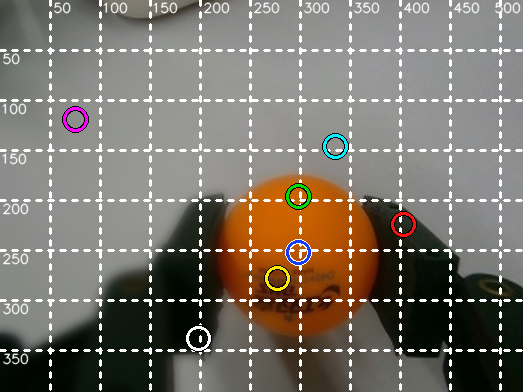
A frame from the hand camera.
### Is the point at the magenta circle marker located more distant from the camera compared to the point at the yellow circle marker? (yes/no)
Yes.

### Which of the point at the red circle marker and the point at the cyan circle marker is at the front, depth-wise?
point at the red circle marker

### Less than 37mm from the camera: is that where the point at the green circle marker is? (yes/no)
No.

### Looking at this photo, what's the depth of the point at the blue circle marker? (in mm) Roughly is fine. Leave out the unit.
62

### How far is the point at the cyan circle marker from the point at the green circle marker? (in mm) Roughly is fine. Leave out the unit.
102

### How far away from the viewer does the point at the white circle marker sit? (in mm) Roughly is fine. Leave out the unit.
70

